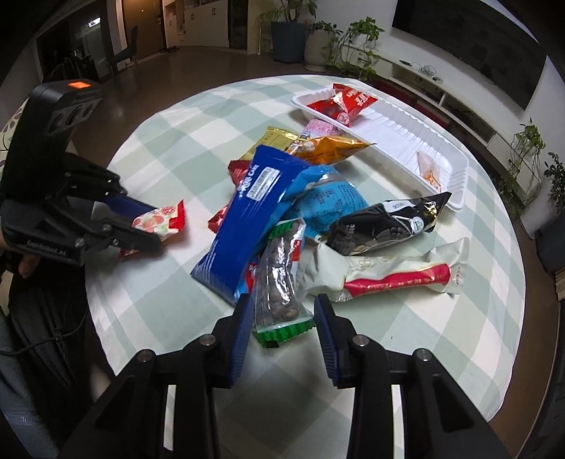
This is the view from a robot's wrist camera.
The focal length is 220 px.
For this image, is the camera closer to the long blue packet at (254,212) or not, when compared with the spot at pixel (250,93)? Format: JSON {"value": true}
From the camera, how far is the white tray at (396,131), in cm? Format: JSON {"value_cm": 30.0}
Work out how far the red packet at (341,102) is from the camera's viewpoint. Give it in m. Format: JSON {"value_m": 0.250}
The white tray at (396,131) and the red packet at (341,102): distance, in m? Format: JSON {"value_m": 0.124}
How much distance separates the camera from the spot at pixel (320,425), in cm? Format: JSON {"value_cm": 11.1}
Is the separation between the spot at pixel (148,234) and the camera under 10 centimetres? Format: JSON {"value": false}
